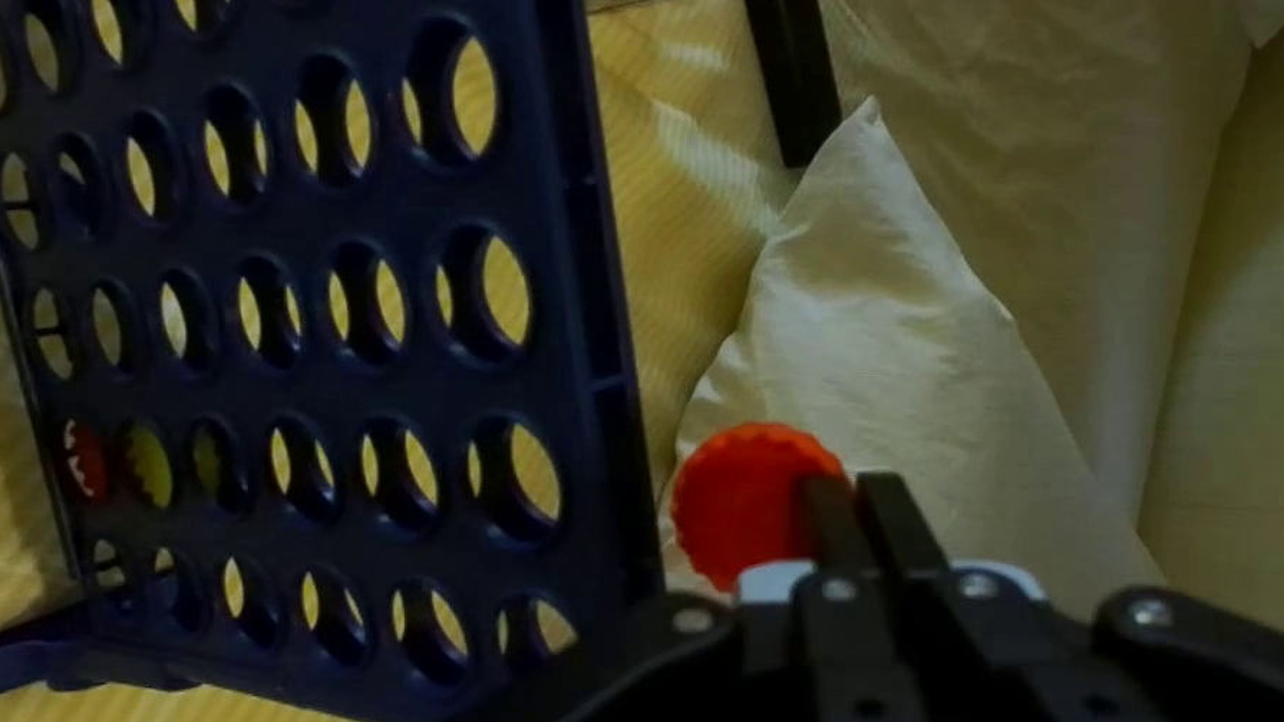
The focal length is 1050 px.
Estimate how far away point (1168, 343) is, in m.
1.297
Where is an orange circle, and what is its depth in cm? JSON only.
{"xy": [738, 504], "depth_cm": 17.3}
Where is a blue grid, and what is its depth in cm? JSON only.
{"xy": [423, 379], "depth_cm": 20.2}
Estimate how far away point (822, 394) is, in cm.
52.4
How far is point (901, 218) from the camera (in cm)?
54.9
